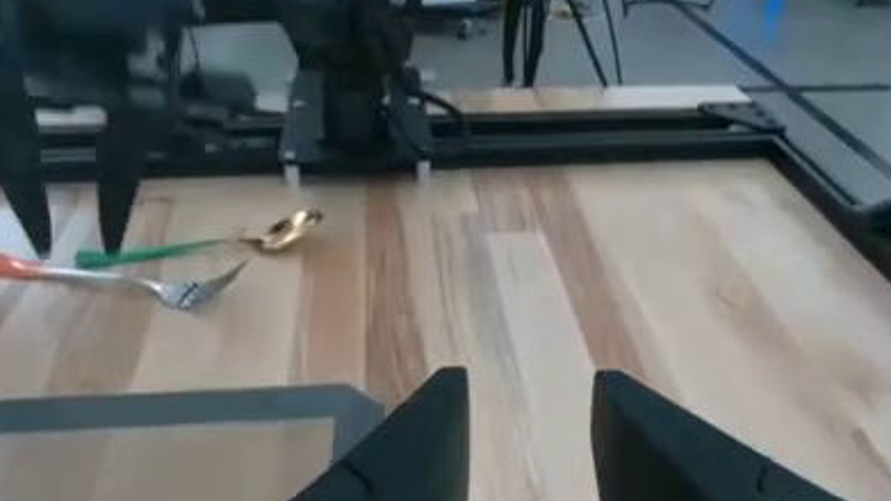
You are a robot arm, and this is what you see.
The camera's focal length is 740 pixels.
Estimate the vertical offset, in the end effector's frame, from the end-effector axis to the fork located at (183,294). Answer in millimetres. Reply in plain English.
In the tool frame, the vertical correction needed to align with the fork located at (183,294) is 123 millimetres down.
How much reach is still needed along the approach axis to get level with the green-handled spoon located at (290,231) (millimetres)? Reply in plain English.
The fingertips would draw even with the green-handled spoon located at (290,231) after a forward move of 416 millimetres.
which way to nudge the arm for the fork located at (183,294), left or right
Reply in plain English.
Horizontally, the fork located at (183,294) is offset from the gripper to the left.
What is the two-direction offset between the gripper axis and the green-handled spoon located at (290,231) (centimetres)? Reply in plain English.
In the gripper's frame, pointing the fingers straight at the green-handled spoon located at (290,231) calls for a shift of 13.6 centimetres to the left and 10.3 centimetres down.
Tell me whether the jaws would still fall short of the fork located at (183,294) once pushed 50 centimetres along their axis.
no
